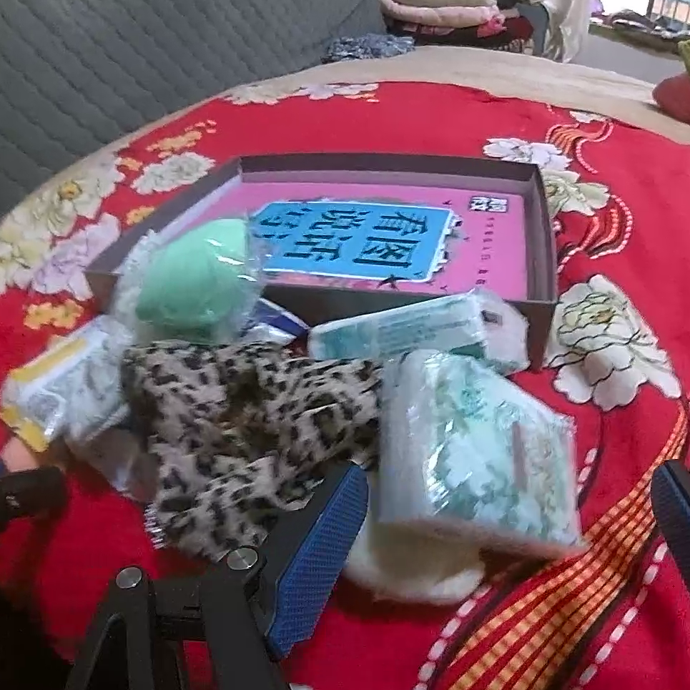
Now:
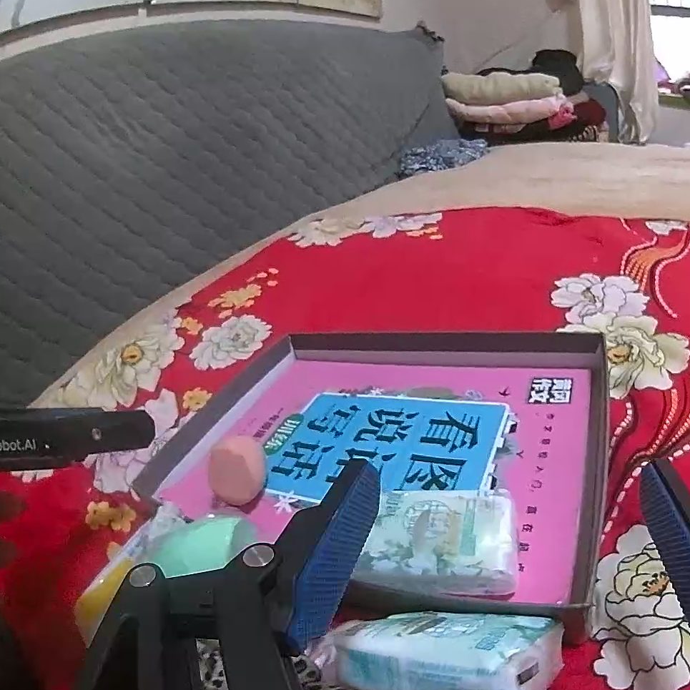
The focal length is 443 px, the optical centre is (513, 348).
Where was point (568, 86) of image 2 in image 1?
[503, 1]
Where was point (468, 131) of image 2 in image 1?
[396, 29]
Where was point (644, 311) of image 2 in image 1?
[567, 167]
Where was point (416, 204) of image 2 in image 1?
[350, 78]
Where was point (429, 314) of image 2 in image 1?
[371, 151]
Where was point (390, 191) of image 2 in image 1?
[321, 70]
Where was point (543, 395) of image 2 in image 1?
[482, 206]
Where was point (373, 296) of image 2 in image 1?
[316, 138]
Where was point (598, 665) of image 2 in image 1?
[557, 383]
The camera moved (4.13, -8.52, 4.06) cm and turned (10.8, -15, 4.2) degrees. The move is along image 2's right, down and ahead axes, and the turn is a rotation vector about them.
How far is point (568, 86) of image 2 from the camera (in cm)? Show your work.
Match in image 1: (503, 1)
Lens distortion: too large to triangulate
Depth by eye ≈ 215.7 cm
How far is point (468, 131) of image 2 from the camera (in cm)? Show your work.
Match in image 1: (396, 29)
Lens distortion: too large to triangulate
Depth by eye ≈ 179.8 cm
